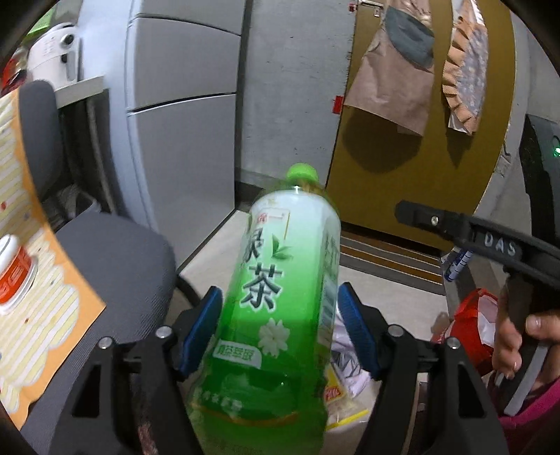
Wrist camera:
* **the spot at (377,93) distance from lens (inches):** 18.6
* **the spot at (180,123) camera depth (inches):** 20.4
* **the spot at (295,95) depth (inches):** 29.0
* **which farther the spot at (222,277) vs the spot at (141,133):** spot at (222,277)
* **range to the spot at (446,316) (inches):** 26.3
* **the spot at (224,203) observed depth (inches):** 37.7
* **estimated 3D distance, the spot at (224,203) to the spot at (180,123) (inches):** 18.8
* **the spot at (141,133) distance from the spot at (446,316) (inches):** 49.0
